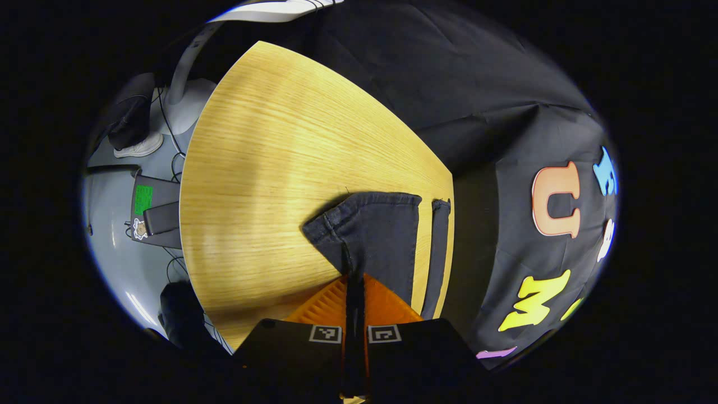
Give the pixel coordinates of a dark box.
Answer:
[154,213]

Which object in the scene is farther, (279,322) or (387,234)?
(387,234)

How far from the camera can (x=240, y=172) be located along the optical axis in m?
0.084

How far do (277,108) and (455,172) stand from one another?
69.9 centimetres

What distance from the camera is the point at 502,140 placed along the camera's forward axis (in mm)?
467

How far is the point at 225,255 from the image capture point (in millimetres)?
75

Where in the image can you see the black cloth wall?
(505, 112)

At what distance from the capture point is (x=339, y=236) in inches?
5.39

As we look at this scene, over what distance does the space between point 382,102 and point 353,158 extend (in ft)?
1.897

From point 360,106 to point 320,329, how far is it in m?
0.217

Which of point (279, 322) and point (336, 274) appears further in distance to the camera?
point (336, 274)

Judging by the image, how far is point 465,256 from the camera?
0.573 m

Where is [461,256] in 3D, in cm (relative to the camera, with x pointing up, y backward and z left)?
(-22.2, -58.7, -40.3)

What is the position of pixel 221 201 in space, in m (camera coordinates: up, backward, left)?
(0.003, -0.075, 0.072)

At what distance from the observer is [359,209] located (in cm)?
15.4

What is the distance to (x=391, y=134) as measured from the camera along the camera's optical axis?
223 mm

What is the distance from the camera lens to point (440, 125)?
59.9 cm

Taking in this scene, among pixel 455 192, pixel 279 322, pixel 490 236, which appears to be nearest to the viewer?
pixel 279 322

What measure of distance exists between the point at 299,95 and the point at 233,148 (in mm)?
73
